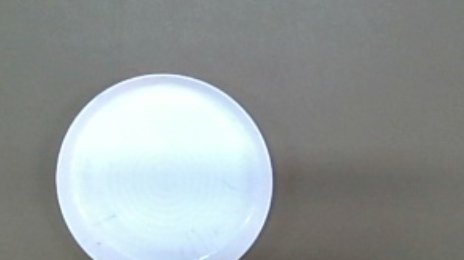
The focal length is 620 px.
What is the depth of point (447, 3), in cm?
50.8
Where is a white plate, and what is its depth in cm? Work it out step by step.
Position in the image: (165, 179)
Endpoints: (56, 181), (273, 181)
Span in the image = 273 - 56 = 217 px
Actual span ≈ 18.6 cm
Distance = focal length * actual span / span in the image = 620 * 18.6 / 217 = 53.1 cm
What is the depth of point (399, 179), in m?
0.536
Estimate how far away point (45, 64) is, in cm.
52.2
